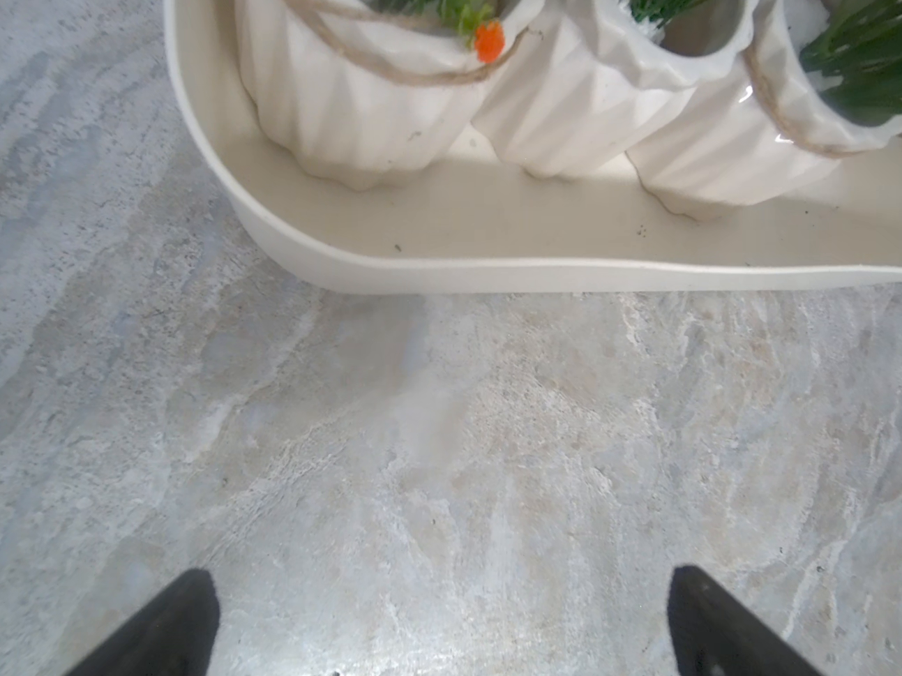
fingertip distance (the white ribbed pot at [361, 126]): 0.117 m
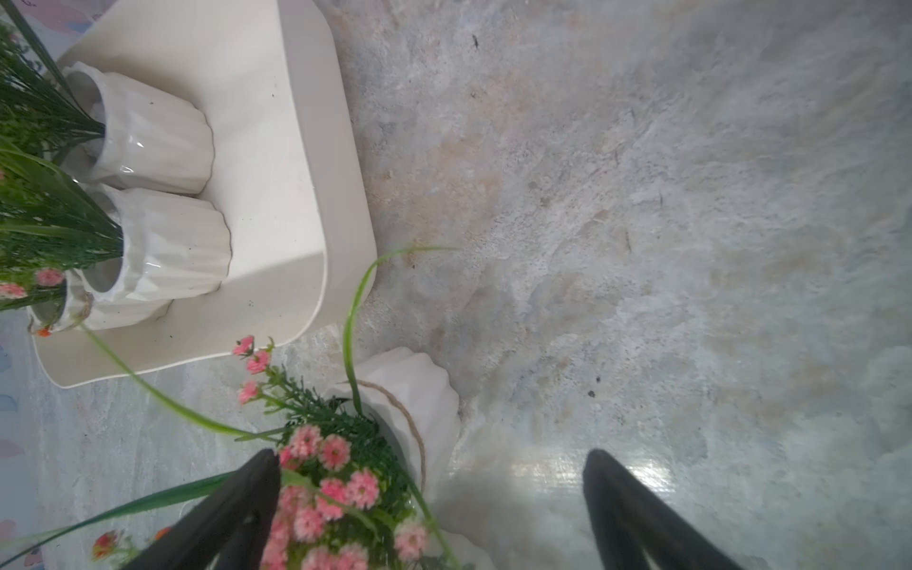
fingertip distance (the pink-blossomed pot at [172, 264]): 0.280 m
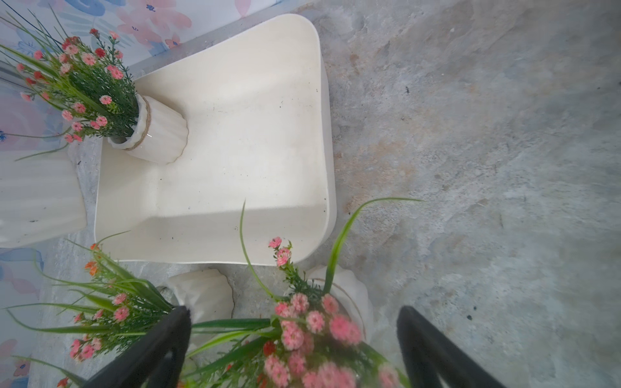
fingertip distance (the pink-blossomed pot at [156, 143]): 0.345 m
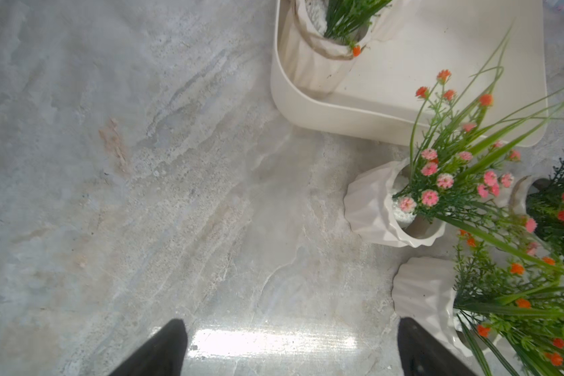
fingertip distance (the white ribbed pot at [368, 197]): 0.171 m
